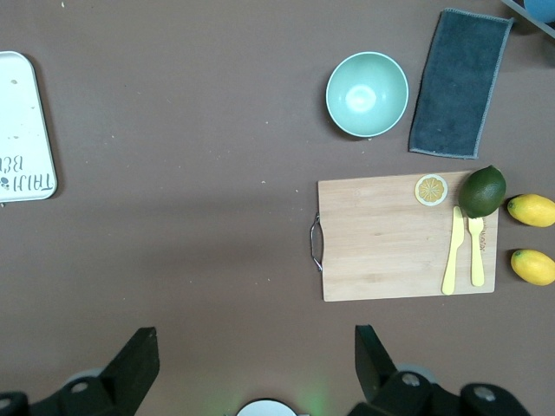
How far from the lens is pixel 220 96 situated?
1.963 feet

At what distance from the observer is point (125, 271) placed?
2.181ft

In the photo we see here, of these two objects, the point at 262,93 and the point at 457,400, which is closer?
the point at 457,400

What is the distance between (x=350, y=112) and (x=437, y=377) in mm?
564

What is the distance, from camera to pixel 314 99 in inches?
23.42

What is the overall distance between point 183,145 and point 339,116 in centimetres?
28.6

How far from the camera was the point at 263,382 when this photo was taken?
2.300 ft

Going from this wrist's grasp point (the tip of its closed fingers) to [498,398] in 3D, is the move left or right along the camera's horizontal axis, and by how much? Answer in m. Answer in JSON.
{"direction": "right", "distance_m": 0.071}

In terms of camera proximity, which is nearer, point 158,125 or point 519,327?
point 158,125

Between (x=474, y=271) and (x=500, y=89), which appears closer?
(x=500, y=89)

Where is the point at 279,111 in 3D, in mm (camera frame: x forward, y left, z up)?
(600, 0, 176)

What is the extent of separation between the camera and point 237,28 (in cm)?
57.6

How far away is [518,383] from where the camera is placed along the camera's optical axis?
682 millimetres

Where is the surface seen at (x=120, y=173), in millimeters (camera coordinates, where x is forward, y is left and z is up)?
(629, 300, 67)

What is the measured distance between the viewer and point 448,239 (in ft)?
2.06

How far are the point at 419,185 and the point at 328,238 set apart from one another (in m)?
0.19

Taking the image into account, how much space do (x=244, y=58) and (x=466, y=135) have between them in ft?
1.37

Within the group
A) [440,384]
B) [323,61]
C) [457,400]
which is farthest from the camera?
[440,384]

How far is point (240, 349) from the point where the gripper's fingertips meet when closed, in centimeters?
57.7

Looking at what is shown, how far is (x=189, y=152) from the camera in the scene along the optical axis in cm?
61.8

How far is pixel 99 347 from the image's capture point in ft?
2.29

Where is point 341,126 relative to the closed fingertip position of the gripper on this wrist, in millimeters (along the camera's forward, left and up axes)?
(393, -113, 197)

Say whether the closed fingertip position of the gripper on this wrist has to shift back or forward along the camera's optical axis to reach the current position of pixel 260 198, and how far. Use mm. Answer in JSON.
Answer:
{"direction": "forward", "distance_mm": 466}

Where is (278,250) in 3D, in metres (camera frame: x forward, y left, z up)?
(0.648, 0.001, -0.080)

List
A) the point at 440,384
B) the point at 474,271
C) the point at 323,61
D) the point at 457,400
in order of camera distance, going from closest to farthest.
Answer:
the point at 457,400, the point at 323,61, the point at 474,271, the point at 440,384

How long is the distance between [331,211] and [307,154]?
0.11 metres

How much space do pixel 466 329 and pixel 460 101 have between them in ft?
1.45
